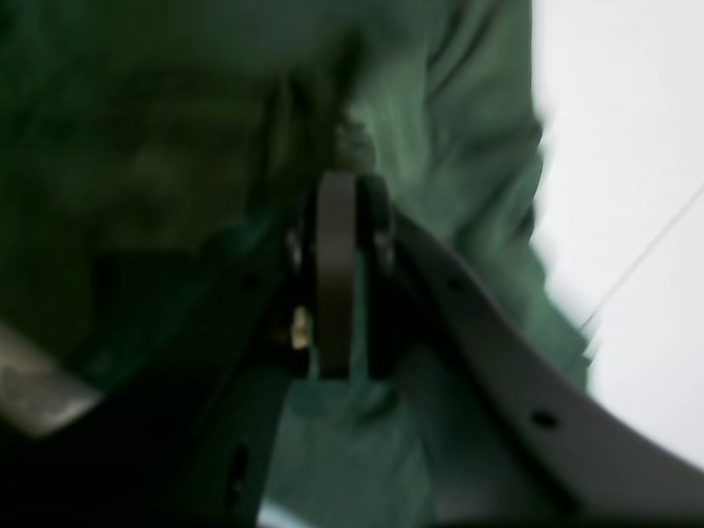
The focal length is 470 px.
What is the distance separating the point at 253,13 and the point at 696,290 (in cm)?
29.6

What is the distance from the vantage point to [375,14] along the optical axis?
0.22 metres

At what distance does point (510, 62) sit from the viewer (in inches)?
9.16

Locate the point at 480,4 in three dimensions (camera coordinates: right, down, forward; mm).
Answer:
(63, -127, 227)

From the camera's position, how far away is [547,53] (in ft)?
0.84

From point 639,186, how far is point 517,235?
9.3 cm

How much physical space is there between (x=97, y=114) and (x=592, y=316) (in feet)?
0.94

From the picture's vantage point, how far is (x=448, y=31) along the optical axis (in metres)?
0.23

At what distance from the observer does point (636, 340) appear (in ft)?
0.94

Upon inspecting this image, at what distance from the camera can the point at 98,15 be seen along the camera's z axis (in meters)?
0.21

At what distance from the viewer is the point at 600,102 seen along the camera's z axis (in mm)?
266

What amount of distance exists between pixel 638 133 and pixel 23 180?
0.32m

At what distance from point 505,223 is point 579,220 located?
6.2 cm

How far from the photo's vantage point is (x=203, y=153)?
0.723 ft

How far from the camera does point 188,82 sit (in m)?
0.22

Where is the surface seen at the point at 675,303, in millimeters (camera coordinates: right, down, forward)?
(196, 24, 287)

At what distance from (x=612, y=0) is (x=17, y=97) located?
0.31 m

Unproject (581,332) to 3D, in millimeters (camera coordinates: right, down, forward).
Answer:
(135, 40, 282)
